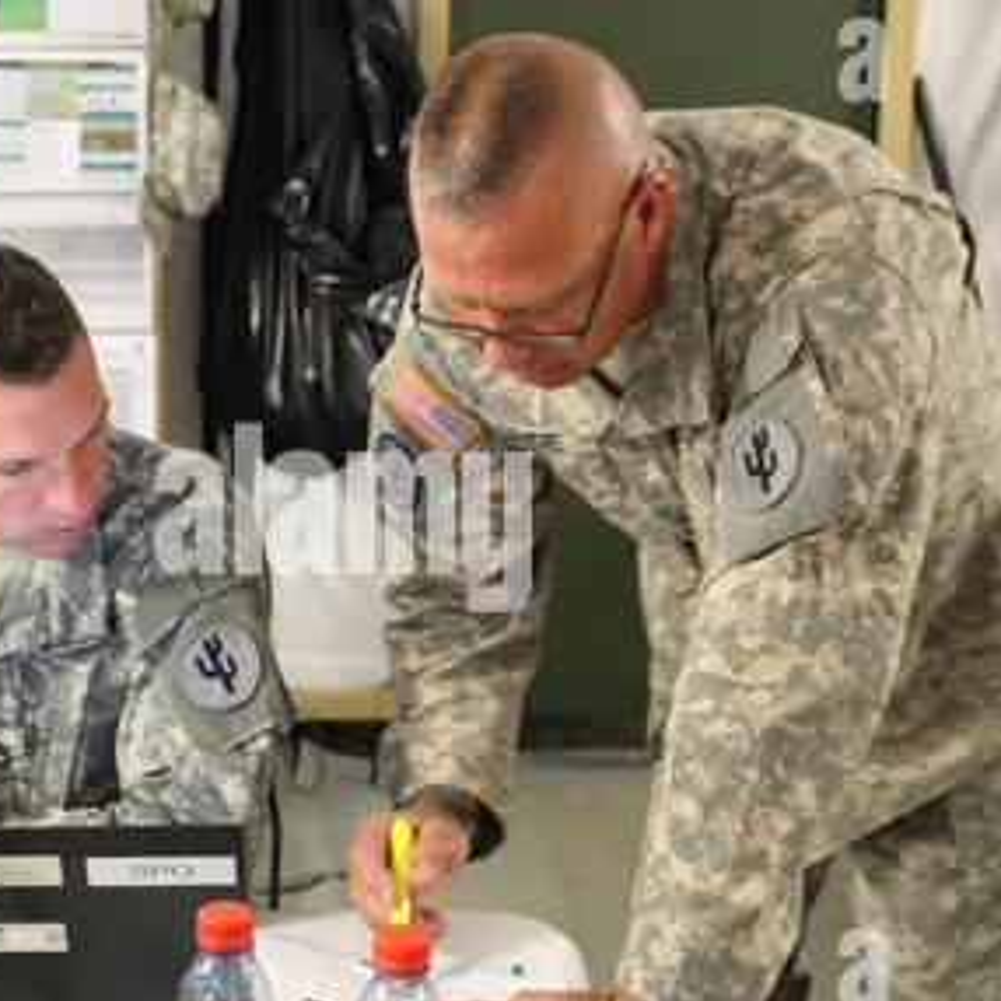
For this image, determine the depth of the black eyeglasses. Give it in m. A rough figure will do. Answer in JSON.
Answer:
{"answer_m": 2.0}
If I'm looking through this camera, how far away is the yellow highlighter marker (m)? A rough figure will do. Answer in JSON.
Answer:
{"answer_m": 2.1}
From this vantage point, how far off is the camouflage sleeve at (x=785, y=635) (m)? A rough figure will do. Answer in JSON.
Answer:
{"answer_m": 1.9}
Need depth of the clear water bottle at (x=225, y=985) from the camera. Give it in m. A rough figure will do. Answer in JSON.
Answer:
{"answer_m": 1.8}
Depth estimate for the camouflage acu uniform at (x=796, y=586), please. Give it in m. A rough figure will do. Answer in JSON.
Answer:
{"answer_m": 1.9}
Is point (x=617, y=215) more distant from the camera than 1 metre? Answer in JSON.
Answer:
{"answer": true}
Guess how far point (x=624, y=236) is from the lens. Give it in m. A rough figure will do. Answer in JSON.
Answer:
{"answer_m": 2.0}
Where along the depth axis is point (x=694, y=229), counting from the camera (m)? A rough figure will do. Answer in JSON.
Answer:
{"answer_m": 2.1}
